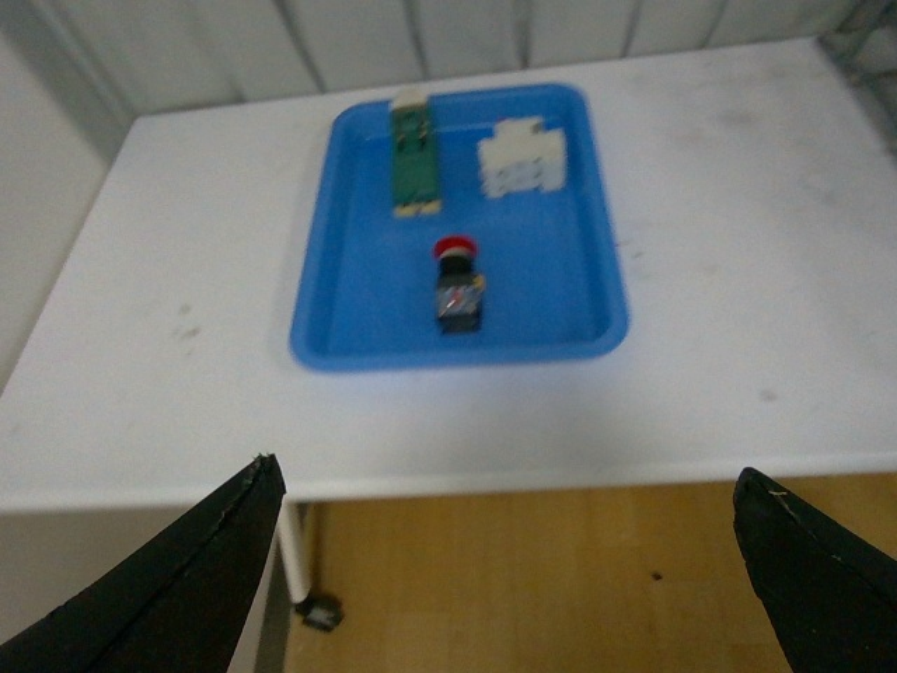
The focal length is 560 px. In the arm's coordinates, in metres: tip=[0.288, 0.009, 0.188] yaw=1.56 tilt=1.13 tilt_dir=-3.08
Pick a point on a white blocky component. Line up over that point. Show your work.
White blocky component: at (524, 157)
Spot straight below the gripper: (518, 645)
Error right in the picture ≈ 0.029 m
Error up in the picture ≈ 0.384 m
Picture right, in the arm's axes = (cos(yaw), sin(yaw)) = (cos(1.56), sin(1.56)) = (0.011, 1.000)
Picture up, in the arm's axes = (-sin(yaw), cos(yaw)) = (-1.000, 0.011)
Move = error right × picture right + error up × picture up = 0.029 × (0.011, 1.000) + 0.384 × (-1.000, 0.011) = (-0.384, 0.033) m
Goal = tip + move = (0.288, 0.009) + (-0.384, 0.033) = (-0.096, 0.042) m
Length of the move = √((-0.384)² + 0.033²) = 0.385 m
Lined up already (within 0.02 m)? 0.385 ≥ 0.02, so no
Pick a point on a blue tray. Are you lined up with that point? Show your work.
Blue tray: at (552, 300)
Spot straight below the gripper: (518, 645)
Error right in the picture ≈ 0.042 m
Error up in the picture ≈ 0.250 m
Picture right, in the arm's axes = (cos(yaw), sin(yaw)) = (cos(1.56), sin(1.56)) = (0.011, 1.000)
Picture up, in the arm's axes = (-sin(yaw), cos(yaw)) = (-1.000, 0.011)
Move = error right × picture right + error up × picture up = 0.042 × (0.011, 1.000) + 0.250 × (-1.000, 0.011) = (-0.250, 0.045) m
Goal = tip + move = (0.288, 0.009) + (-0.250, 0.045) = (0.038, 0.054) m
Length of the move = √((-0.250)² + 0.045²) = 0.254 m
Lined up (within 0.02 m)? 0.254 ≥ 0.02, so no
